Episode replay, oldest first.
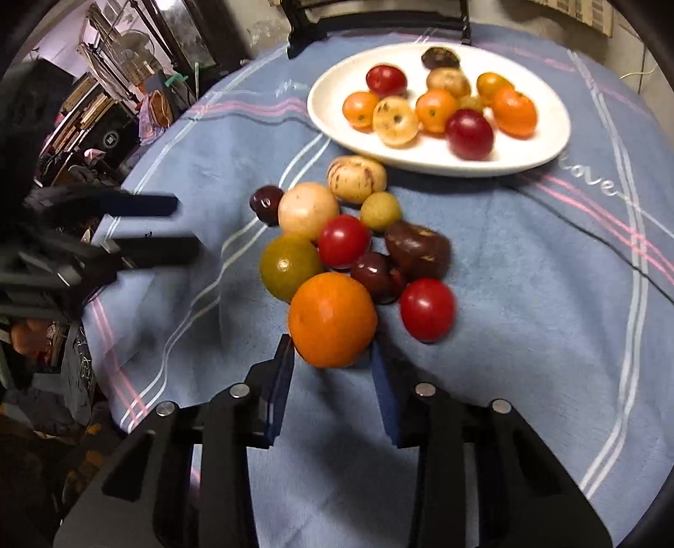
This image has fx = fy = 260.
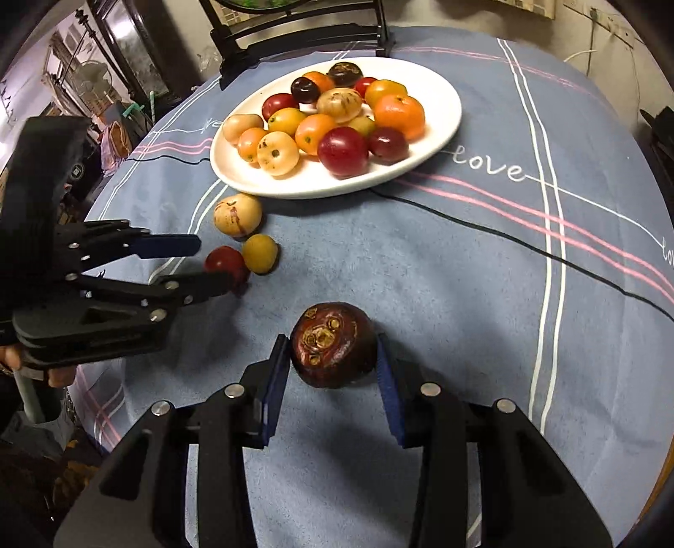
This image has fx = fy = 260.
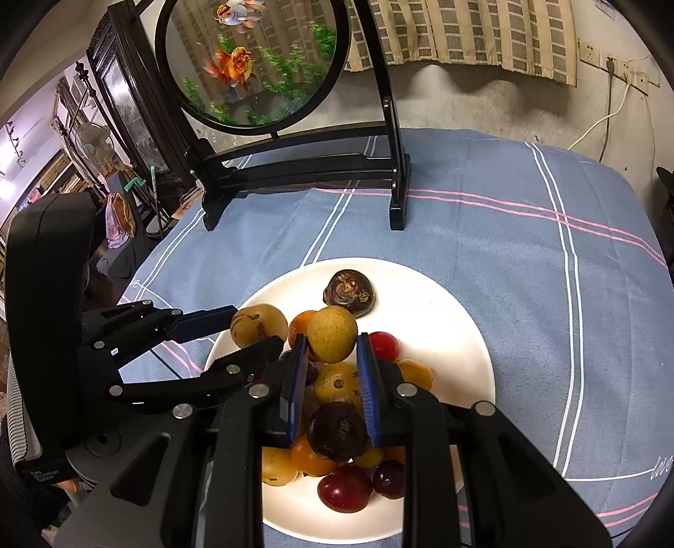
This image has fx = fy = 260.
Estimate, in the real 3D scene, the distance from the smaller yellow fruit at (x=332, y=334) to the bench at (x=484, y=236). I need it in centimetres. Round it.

about 23 centimeters

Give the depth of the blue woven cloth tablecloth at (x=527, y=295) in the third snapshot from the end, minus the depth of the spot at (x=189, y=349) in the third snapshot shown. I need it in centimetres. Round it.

-15 centimeters

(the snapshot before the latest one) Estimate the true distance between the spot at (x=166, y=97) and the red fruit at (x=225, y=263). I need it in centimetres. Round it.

about 177 centimeters

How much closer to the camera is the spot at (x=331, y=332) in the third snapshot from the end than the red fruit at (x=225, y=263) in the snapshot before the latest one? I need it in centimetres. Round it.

6 centimeters

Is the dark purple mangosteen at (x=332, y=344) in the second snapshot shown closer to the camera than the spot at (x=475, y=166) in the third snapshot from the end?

yep

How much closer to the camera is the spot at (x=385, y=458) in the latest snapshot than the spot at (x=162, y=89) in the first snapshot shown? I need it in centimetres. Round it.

100 centimeters

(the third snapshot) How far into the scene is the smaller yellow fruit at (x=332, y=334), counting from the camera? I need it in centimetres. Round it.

about 11 centimeters

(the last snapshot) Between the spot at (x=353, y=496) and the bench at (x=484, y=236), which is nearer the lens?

the spot at (x=353, y=496)

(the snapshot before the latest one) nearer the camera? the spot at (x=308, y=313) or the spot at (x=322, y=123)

the spot at (x=308, y=313)

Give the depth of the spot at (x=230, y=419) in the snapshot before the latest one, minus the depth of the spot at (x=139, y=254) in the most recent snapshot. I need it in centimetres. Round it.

-147 centimeters

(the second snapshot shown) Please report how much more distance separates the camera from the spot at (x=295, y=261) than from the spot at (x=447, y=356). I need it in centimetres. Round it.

about 5 centimeters

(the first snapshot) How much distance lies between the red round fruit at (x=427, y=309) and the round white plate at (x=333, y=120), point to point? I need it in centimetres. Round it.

about 19 centimeters

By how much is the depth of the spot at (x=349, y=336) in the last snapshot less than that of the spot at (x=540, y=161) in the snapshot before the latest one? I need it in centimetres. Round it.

5 centimeters

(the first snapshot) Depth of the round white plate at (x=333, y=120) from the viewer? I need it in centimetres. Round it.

about 21 centimeters

